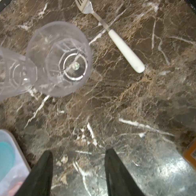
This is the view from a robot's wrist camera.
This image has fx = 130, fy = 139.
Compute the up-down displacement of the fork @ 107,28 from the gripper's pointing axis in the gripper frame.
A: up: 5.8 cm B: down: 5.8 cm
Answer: A
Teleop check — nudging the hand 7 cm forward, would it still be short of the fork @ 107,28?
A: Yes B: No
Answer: A
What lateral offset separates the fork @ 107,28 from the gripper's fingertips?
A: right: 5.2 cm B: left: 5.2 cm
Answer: A
